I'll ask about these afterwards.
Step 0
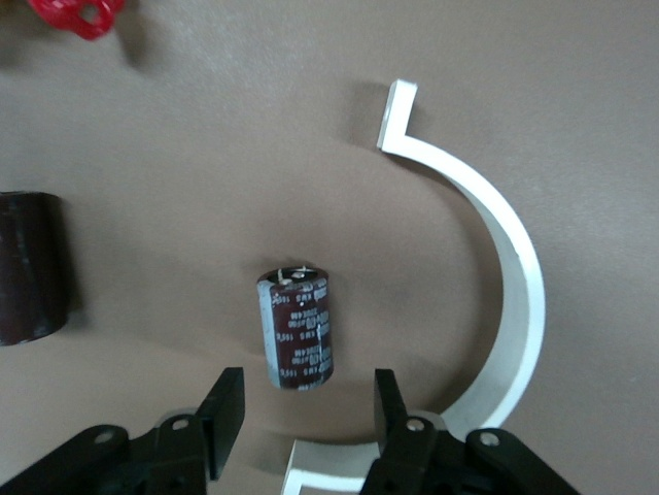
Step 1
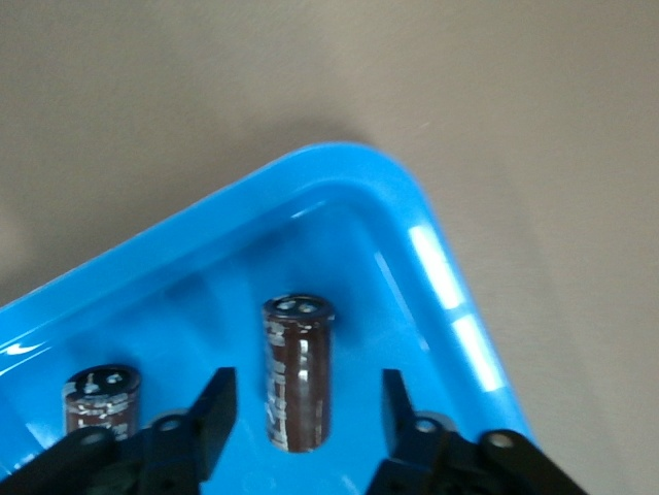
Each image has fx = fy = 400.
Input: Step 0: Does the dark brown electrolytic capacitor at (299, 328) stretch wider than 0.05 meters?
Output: no
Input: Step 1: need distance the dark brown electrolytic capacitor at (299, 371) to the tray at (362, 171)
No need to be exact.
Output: Roughly 0.08 meters in a straight line.
